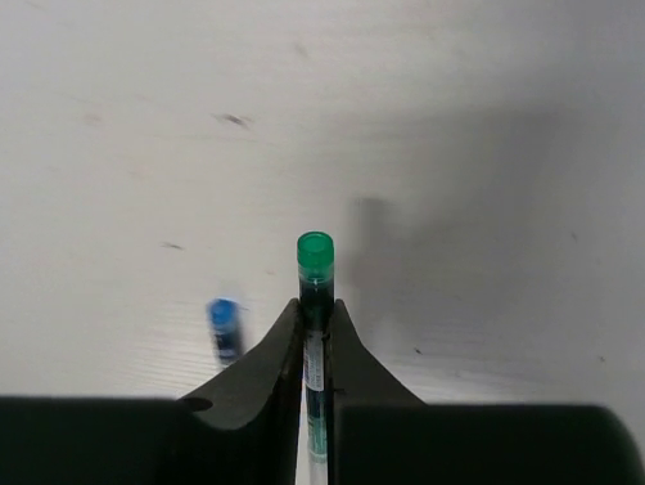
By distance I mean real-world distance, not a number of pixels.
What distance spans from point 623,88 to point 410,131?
0.168 ft

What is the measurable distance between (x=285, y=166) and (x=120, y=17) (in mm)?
61

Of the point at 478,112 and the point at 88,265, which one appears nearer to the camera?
the point at 478,112

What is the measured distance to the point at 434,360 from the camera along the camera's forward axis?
0.184m

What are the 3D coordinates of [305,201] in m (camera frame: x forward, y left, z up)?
(0.160, 0.005, 0.013)

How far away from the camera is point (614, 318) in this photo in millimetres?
150

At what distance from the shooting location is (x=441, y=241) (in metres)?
0.153

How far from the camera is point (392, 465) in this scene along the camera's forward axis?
1.23 inches

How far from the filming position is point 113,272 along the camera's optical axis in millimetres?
208

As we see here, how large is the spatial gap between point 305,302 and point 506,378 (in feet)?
0.294

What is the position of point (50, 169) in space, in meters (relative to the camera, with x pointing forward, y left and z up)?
(0.185, 0.098, 0.026)

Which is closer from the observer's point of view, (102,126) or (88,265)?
(102,126)

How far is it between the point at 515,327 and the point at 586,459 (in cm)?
14.1

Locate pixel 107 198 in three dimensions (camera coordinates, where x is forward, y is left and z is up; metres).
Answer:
(0.185, 0.078, 0.016)

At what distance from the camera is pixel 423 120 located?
133 mm

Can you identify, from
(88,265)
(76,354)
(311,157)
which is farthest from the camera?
(76,354)

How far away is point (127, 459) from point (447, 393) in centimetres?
17.7

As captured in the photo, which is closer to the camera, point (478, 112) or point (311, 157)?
point (478, 112)

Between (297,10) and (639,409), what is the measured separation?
16.9cm

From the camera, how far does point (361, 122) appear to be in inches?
5.47

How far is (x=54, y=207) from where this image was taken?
0.196m

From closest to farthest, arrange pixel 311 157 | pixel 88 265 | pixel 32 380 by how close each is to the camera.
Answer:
pixel 311 157, pixel 88 265, pixel 32 380

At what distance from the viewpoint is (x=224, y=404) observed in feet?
0.249
